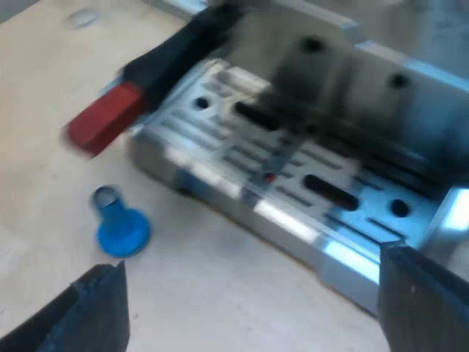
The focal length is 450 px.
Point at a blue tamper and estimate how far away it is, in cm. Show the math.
Location: (122, 234)
Endpoints: (101, 223), (145, 217)
Apparent size = sqrt((145 - 101)^2 + (223 - 217)^2) = 44 px
Actual size ≈ 4.0 cm
Depth = focal length * actual size / apparent size = 450 * 4.0 / 44 = 40.9 cm
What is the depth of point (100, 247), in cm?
41.9
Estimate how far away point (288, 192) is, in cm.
39.1
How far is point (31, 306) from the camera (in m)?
0.40
